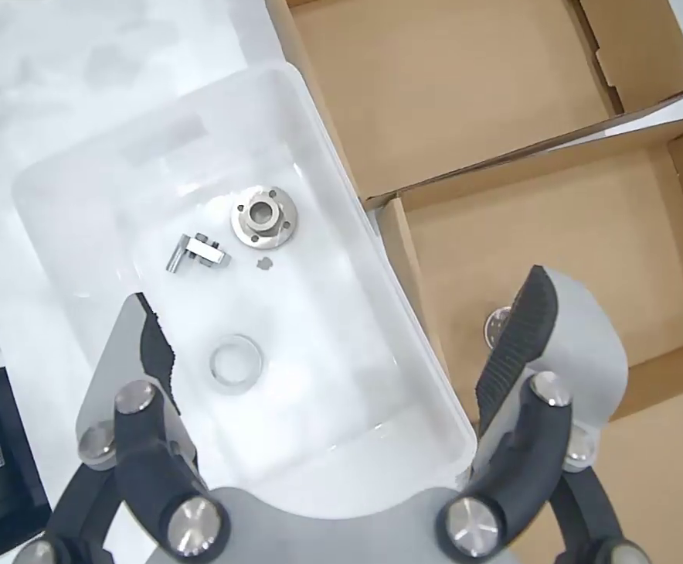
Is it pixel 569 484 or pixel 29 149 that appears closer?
pixel 569 484

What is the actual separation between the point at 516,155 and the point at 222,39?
282 mm

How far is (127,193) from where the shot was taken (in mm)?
326

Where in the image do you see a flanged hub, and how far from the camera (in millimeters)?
(266, 220), 328 millimeters

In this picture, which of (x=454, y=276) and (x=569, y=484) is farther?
(x=454, y=276)

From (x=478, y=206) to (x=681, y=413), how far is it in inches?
9.07

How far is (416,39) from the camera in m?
0.330

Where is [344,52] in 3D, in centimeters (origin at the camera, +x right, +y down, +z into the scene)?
(0.2, -21.0, 32.8)

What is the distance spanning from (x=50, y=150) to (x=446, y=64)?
371 mm

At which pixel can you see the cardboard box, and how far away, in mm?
[563,211], 345 mm

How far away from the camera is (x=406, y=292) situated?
0.294 metres

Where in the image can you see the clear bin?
(346,211)

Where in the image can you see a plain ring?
(237, 364)

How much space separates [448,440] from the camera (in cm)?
26.8

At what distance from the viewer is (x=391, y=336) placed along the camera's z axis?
1.095 ft

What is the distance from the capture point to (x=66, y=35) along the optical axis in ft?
1.064

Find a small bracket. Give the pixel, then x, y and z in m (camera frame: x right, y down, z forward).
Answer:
(198, 252), at (-0.122, -0.023, 0.320)

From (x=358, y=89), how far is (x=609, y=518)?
1.118 ft

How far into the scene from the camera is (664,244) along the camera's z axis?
349mm

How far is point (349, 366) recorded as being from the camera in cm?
34.2

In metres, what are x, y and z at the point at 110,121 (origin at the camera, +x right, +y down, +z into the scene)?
(-0.208, -0.142, 0.325)
